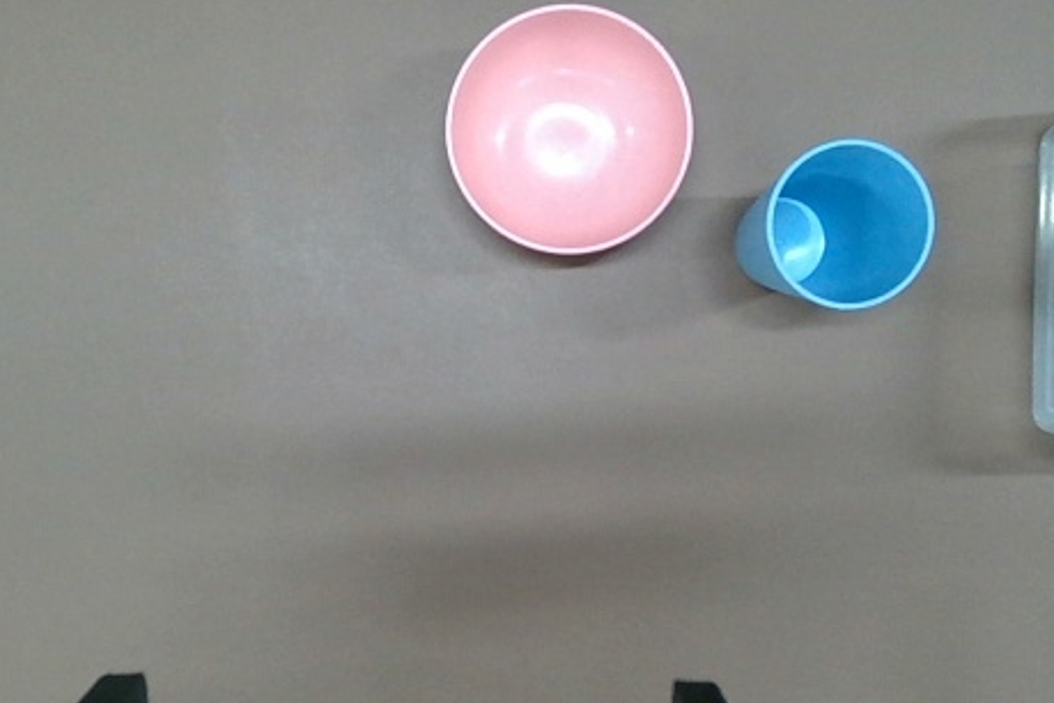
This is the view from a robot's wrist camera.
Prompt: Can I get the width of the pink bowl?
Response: 133 mm.

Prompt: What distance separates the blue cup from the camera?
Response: 513 mm.

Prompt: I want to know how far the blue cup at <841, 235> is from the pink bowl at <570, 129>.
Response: 169 mm.

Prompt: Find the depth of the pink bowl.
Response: 524 mm.

